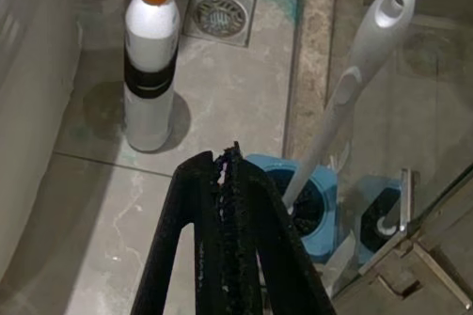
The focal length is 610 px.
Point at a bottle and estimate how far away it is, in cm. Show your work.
Location: (150, 57)
Edges: (124, 56), (176, 58)
Size in pixels = sqrt((176 - 124)^2 + (58 - 56)^2) = 52 px
Physical size: about 5.5 cm
Depth = focal length * physical size / size in pixels = 610 * 5.5 / 52 = 64.5 cm
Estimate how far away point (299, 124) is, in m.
0.789
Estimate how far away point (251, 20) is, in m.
0.910
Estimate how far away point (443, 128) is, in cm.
39.2
